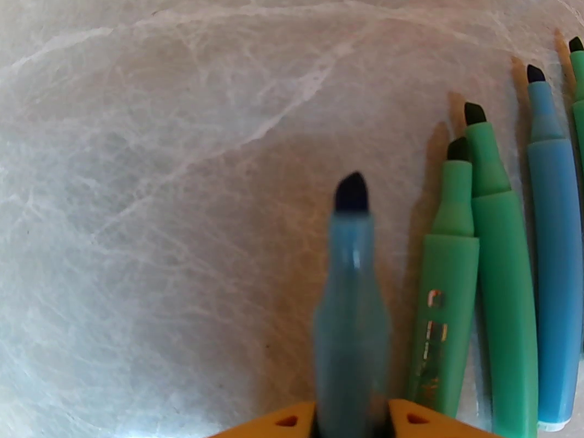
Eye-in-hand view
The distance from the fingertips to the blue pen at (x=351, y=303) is 3.2 cm.
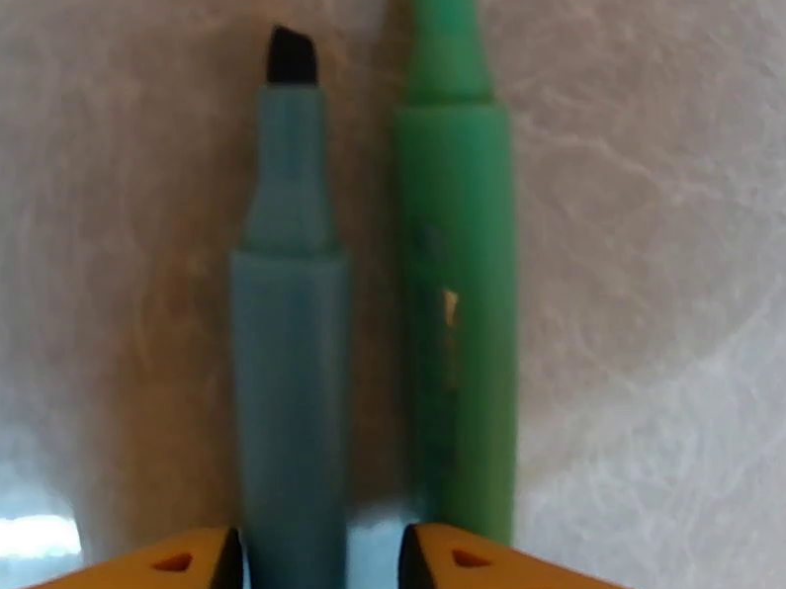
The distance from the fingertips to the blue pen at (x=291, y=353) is 3.5 cm.
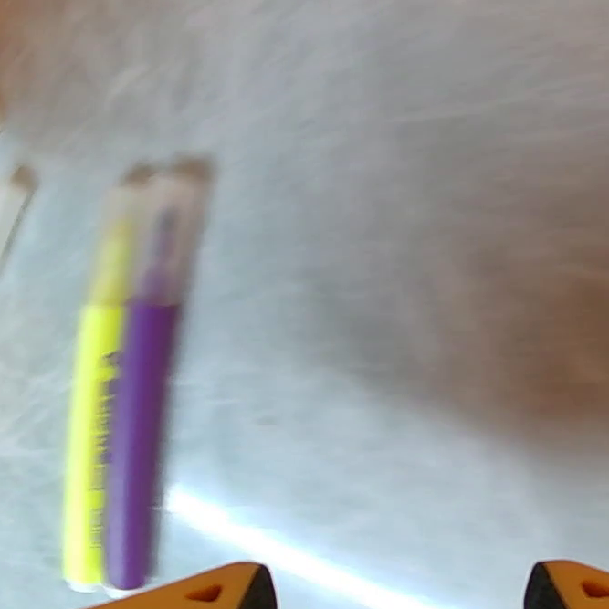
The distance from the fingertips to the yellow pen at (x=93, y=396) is 11.5 cm.
